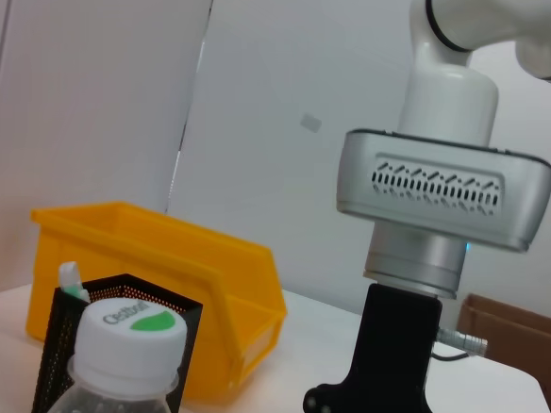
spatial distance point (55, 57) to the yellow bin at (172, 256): 0.290m.
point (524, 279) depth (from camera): 2.695m.
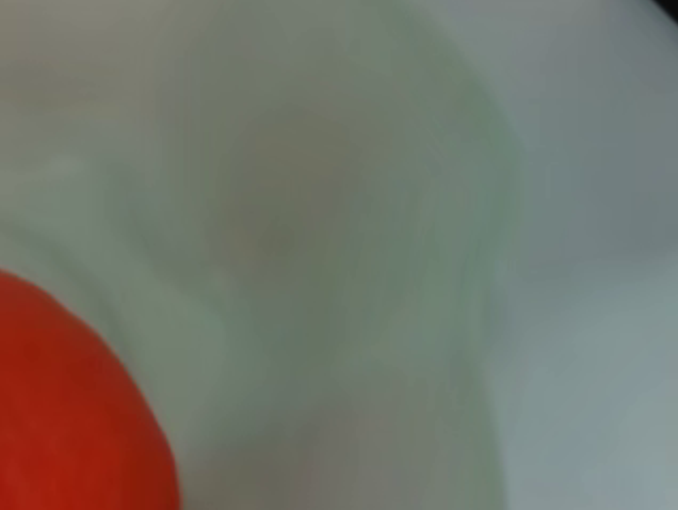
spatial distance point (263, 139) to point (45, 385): 0.087m.
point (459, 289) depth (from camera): 0.240m.
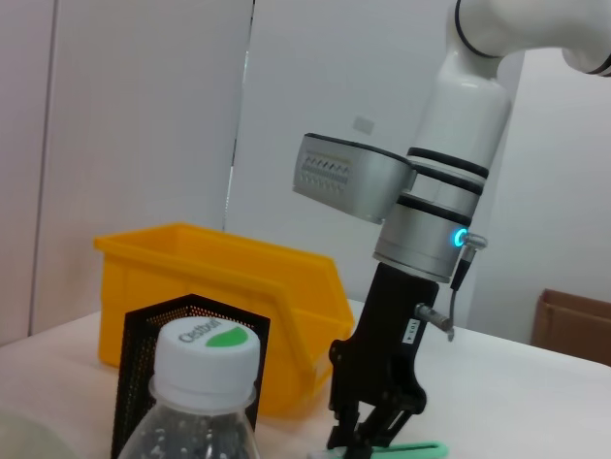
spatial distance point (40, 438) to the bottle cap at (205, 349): 0.204m.
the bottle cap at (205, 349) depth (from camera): 0.169m.
